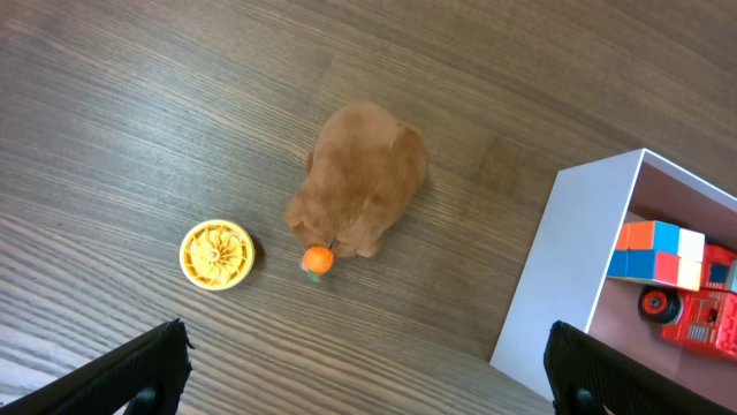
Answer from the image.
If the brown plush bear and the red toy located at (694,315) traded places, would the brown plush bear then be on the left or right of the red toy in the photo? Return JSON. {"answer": "right"}
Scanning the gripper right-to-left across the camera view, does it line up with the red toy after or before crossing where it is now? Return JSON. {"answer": "before"}
